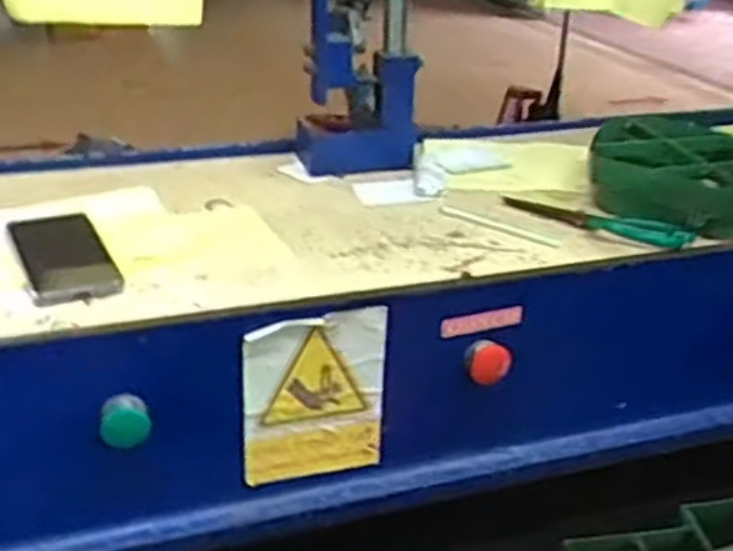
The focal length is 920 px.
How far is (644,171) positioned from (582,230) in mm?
124

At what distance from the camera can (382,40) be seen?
1.187m

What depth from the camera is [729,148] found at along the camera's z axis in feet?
3.679

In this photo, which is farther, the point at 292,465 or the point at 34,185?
the point at 34,185

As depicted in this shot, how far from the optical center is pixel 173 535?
81.7cm

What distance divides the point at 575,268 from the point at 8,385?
1.693 feet

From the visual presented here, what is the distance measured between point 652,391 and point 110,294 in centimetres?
57.3

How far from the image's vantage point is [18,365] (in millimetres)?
719

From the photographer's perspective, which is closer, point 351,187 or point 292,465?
point 292,465

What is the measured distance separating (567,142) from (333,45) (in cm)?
38.3

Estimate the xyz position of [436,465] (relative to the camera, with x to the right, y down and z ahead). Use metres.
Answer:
(0.068, 0.187, 0.903)

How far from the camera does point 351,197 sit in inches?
41.74

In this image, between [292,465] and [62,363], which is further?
[292,465]

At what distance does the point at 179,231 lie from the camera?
933 millimetres

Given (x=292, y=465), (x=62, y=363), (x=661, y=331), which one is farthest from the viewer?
(x=661, y=331)

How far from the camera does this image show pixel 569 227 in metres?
1.007

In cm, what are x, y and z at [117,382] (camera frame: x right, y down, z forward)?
(-20.0, 8.6, 74.3)

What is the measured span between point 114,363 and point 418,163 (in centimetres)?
54.4

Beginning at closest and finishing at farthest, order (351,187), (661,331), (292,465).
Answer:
1. (292,465)
2. (661,331)
3. (351,187)

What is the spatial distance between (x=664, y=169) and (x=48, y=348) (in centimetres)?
70.2

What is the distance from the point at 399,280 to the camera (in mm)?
865

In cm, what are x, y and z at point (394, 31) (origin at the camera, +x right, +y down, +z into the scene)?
(3.6, -30.9, 116.9)

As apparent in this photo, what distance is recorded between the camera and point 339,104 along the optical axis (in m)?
1.127
